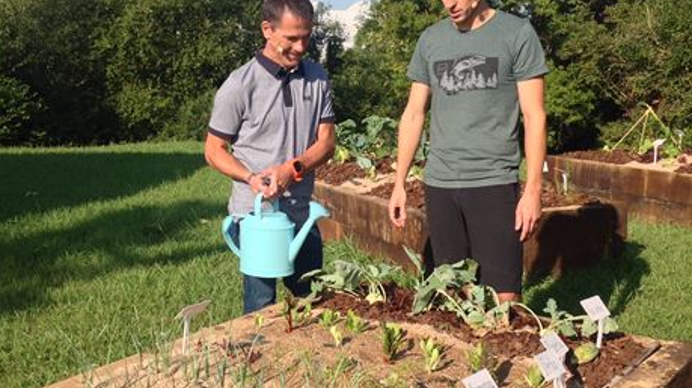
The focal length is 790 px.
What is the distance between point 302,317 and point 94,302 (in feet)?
6.08

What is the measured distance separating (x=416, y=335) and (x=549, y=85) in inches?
724

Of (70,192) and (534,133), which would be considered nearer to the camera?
(534,133)

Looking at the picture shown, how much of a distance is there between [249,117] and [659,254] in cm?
399

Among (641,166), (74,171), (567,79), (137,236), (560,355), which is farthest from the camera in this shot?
(567,79)

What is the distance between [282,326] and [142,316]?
144 centimetres

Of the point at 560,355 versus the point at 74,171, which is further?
the point at 74,171

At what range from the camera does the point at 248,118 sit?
2.94m

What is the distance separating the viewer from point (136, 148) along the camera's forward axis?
50.9 ft

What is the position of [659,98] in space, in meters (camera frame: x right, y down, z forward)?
(6.33, -1.92, 16.28)

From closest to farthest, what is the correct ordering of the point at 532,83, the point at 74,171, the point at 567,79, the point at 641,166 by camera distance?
the point at 532,83 < the point at 641,166 < the point at 74,171 < the point at 567,79

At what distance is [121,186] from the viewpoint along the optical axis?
9.21 m

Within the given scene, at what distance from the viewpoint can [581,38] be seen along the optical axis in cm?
1899

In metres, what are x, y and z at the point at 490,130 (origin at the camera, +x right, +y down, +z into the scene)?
(0.52, -0.23, 2.87)

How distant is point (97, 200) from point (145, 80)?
56.5 feet

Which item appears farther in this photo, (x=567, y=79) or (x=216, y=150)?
(x=567, y=79)

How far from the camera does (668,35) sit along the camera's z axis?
15400 millimetres

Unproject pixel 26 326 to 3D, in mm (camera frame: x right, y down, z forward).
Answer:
(-1593, 661, 3871)

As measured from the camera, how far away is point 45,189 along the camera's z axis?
28.6ft

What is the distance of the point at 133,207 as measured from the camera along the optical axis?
754 centimetres

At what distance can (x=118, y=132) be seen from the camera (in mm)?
23819

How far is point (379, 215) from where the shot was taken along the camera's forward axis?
551cm

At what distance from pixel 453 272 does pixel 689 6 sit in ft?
45.7
